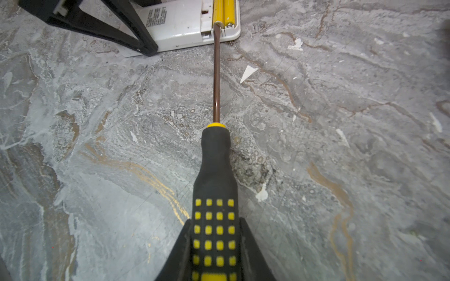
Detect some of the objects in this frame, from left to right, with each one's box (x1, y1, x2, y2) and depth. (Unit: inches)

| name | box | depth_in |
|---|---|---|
| yellow battery | [224, 0, 236, 26] | 5.7 |
| white paper scrap | [240, 65, 259, 84] | 5.4 |

